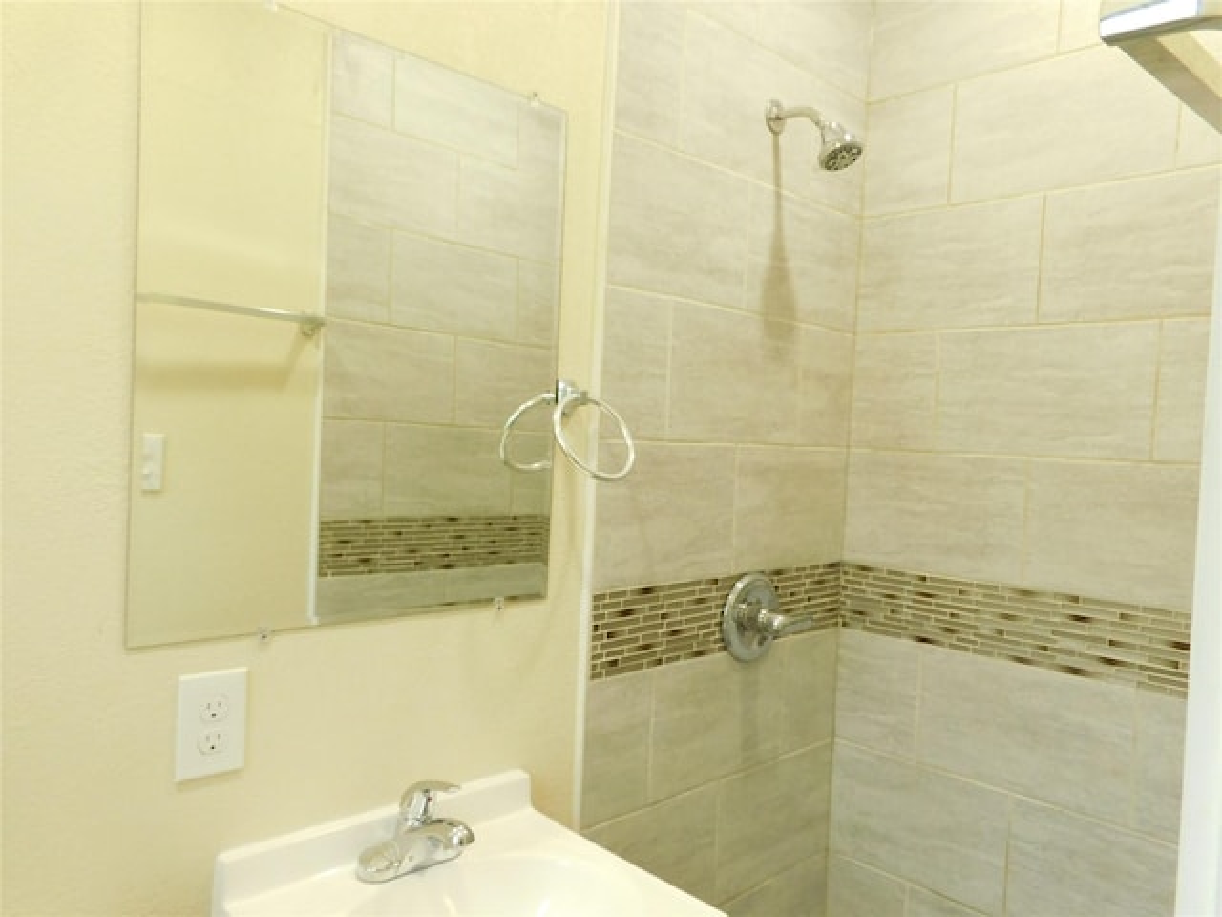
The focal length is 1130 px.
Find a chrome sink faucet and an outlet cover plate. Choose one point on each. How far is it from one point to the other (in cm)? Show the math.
Chrome sink faucet: at (417, 837), depth ~ 121.6 cm
Outlet cover plate: at (210, 725), depth ~ 112.8 cm
Difference in the image plane ~ 23.9 cm
Depth difference = 121.6 - 112.8 = 8.8 cm
Total distance = sqrt(difference in the image plane**2 + depth difference**2) = sqrt(23.9**2 + 8.8**2) = 25.5 cm
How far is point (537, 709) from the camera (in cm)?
140.7
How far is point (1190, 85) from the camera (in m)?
0.88
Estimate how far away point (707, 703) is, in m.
1.62
